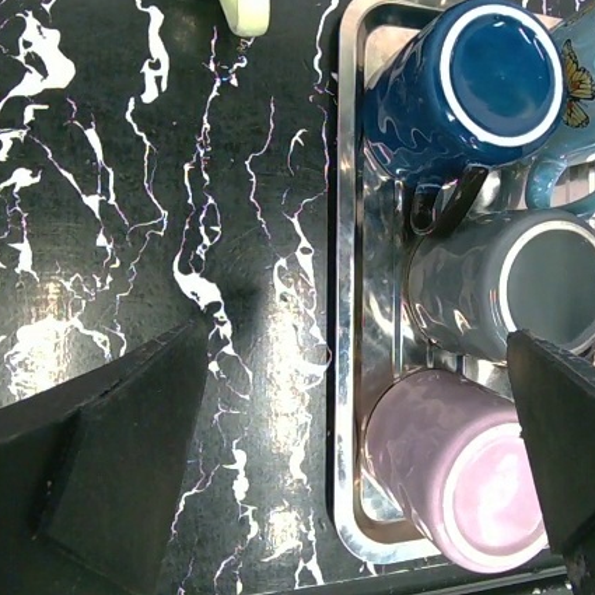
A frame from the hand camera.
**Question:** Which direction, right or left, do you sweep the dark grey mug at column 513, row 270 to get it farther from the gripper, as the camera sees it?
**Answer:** right

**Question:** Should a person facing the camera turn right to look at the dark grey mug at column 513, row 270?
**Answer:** no

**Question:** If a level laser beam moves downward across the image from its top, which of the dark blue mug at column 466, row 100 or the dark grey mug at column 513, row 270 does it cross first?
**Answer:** the dark blue mug

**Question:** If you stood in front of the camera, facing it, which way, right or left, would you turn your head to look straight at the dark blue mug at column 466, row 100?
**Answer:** left

